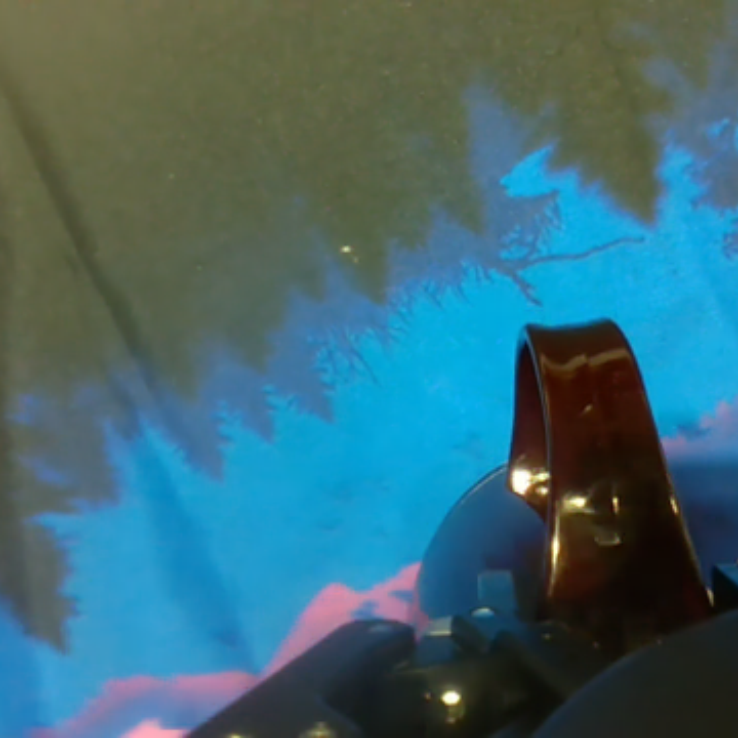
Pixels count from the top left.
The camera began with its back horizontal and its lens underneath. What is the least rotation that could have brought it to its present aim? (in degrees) about 5°
